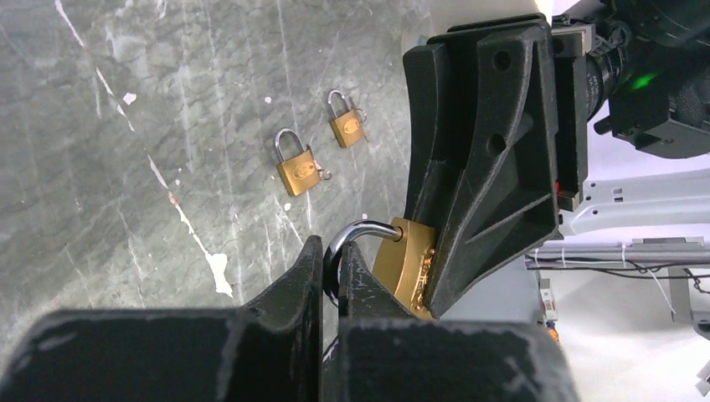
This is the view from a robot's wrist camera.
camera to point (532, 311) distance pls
Roughly 82.2 centimetres.
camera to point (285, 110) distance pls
Roughly 33.0 centimetres.
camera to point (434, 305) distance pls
Roughly 16.2 centimetres.
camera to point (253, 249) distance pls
Roughly 28.9 centimetres.
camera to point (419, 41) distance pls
Roughly 49.2 centimetres.
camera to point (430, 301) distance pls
Roughly 16.1 centimetres.
